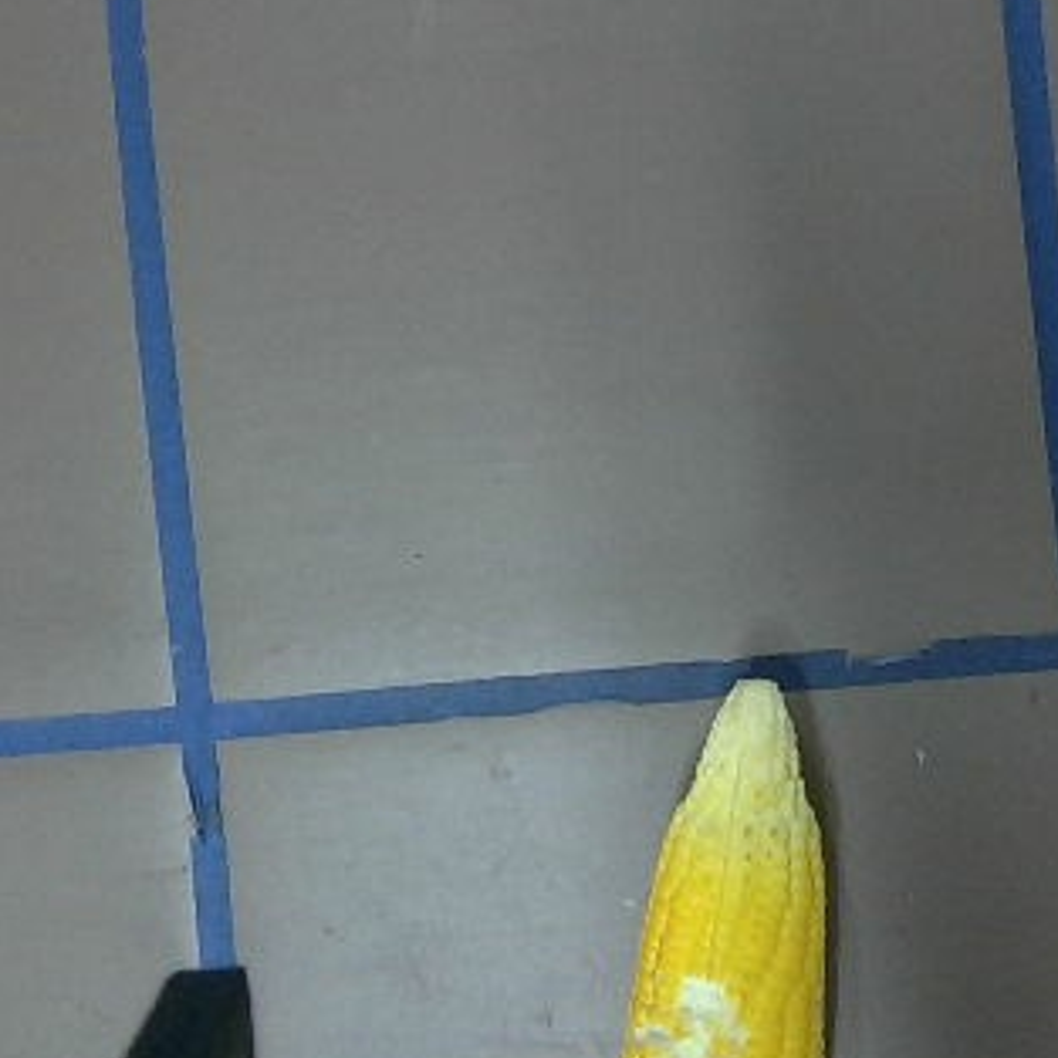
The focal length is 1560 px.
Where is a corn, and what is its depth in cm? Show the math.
Position in the image: (728, 1056)
Edge pixels: (640, 958), (822, 971)
Size in pixels = √((822 - 640)² + (971 - 958)²) = 182 px
Real size ≈ 4.4 cm
Distance = focal length · real size / size in pixels = 1560 · 4.4 / 182 = 37.7 cm
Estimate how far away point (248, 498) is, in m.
0.424
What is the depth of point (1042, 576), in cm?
40.3
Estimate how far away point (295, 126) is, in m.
0.423
